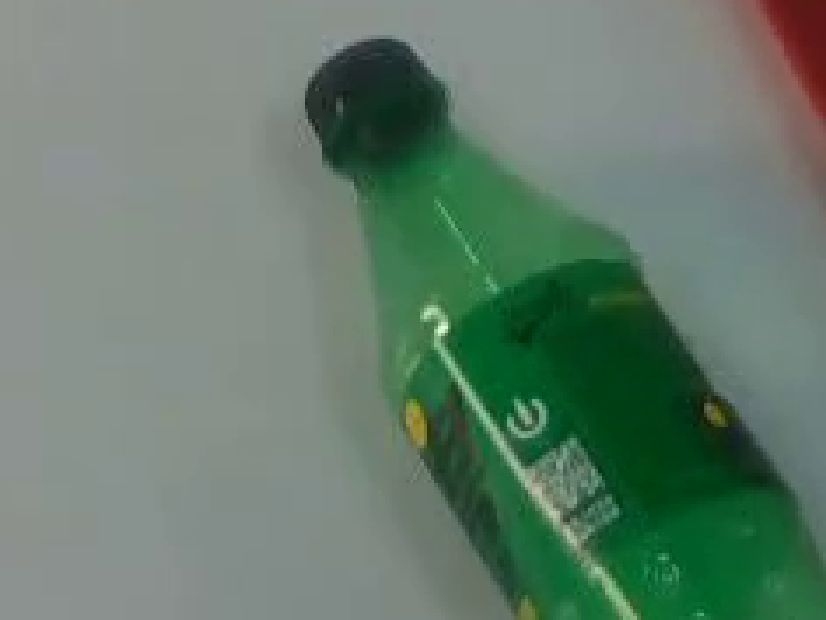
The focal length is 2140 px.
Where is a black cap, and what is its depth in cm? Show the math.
Position in the image: (376, 99)
Edge pixels: (315, 131), (428, 74)
Size in the image = √((428 - 315)² + (131 - 74)²) = 127 px
True size ≈ 2.8 cm
Distance = focal length · true size / size in the image = 2140 · 2.8 / 127 = 47.2 cm
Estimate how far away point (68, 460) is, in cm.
45.8
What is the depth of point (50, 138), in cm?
50.4
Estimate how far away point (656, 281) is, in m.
0.490
